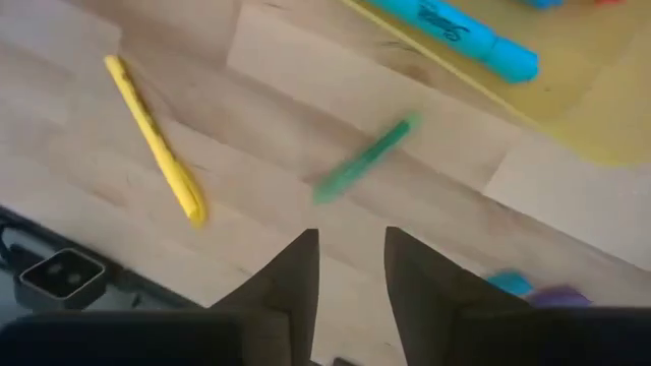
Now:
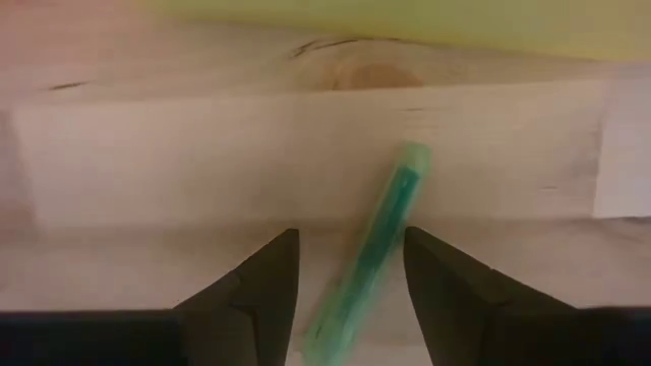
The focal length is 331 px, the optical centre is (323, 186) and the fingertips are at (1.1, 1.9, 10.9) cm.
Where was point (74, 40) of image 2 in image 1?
out of view
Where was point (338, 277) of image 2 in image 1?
[348, 158]
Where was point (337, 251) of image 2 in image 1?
[354, 146]
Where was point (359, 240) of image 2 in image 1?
[368, 145]
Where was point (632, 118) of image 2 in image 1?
[522, 156]
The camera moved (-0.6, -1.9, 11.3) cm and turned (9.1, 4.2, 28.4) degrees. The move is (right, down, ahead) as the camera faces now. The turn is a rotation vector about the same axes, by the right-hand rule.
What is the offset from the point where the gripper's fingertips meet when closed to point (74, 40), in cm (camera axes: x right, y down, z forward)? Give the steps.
Same point in image 1: out of view, so can't triangulate
Estimated depth ≈ 10.2 cm
Right of the camera ≈ -7.8 cm
Down from the camera ≈ -4.6 cm
Offset = (right, down, depth) − fingertips = (-7.8, -4.6, 10.2) − (1.1, 1.9, 10.9) = (-8.9, -6.5, -0.7) cm
If I closed now, would that point be between the fingertips? no
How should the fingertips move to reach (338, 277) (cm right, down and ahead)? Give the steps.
Same point in image 1: (348, 158)
Lens distortion: small
Without the rotation = (348, 158) rotated by (-9.1, -4.2, -28.4) degrees = (321, 206)
Parallax in y = 206 − 277 = -71 px
Pixels from centre = 206 − 186 = 20 px
Depth = (focal length × move down − pixels from centre × move ahead) / parallax = (331 × (-1.9) − 20 × 11.3) / (-71) = (-628.9 − 226) / (-71) = -854.9 / (-71) = 12.0 cm
Right of the camera = (x − centre x) × depth / focal length = (338 − 323) × 12.0 / 331 = 0.5 cm
Down from the camera = (y − centre y) × depth / focal length = (277 − 186) × 12.0 / 331 = 3.3 cm
Offset = (right, down, depth) − fingertips = (0.5, 3.3, 12.0) − (1.1, 1.9, 10.9) = (-0.6, 1.4, 1.1) cm
If I closed now, would that point be between the fingertips? maybe
